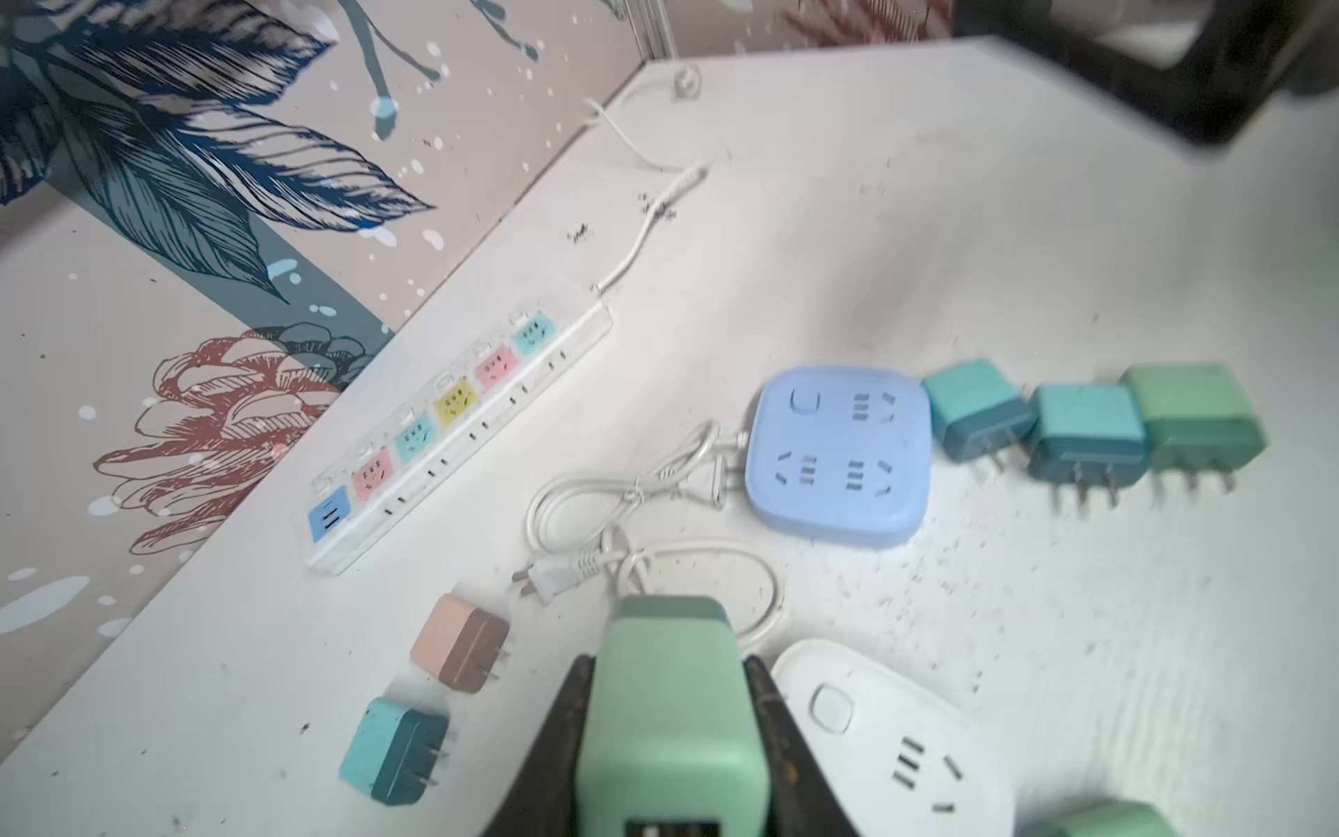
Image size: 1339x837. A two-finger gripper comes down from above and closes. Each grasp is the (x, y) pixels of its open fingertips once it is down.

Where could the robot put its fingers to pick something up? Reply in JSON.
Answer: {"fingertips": [[552, 538], [598, 598]]}

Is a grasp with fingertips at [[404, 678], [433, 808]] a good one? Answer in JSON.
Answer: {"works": true}

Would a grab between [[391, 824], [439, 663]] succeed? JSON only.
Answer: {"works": false, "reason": "blocked"}

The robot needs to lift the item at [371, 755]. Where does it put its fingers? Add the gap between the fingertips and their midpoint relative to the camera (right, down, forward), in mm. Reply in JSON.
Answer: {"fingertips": [[382, 814], [436, 689]], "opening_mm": 60, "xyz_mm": [-153, 190, 281]}

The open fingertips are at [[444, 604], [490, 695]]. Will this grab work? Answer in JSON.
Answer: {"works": true}

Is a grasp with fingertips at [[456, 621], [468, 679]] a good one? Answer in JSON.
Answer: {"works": false, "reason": "too_narrow"}

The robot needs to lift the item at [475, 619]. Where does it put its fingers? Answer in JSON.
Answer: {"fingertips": [[445, 591], [481, 718]]}

